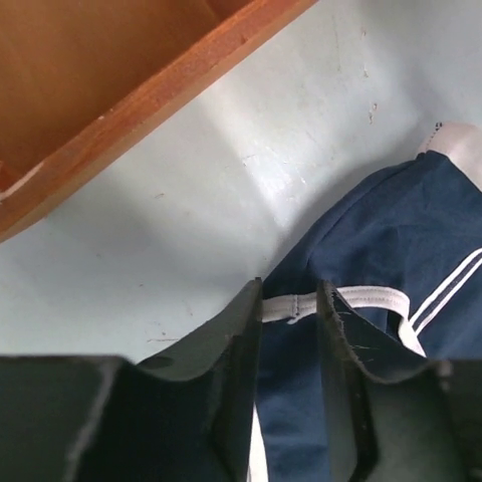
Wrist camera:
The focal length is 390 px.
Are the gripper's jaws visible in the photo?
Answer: Yes, at the bottom.
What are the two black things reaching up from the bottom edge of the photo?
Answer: The gripper's fingers.
In the direction the fingers point, how far is the spot at (440, 241) ahead of the jaws in metres? Use a full sentence.
Answer: Ignoring sideways offset, the spot at (440, 241) is ahead of the fingertips along the gripper's pointing direction by 0.029 m.
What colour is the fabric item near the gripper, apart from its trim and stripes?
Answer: Dark navy blue.
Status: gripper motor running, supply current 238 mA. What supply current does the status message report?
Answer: The reported supply current is 238 mA.
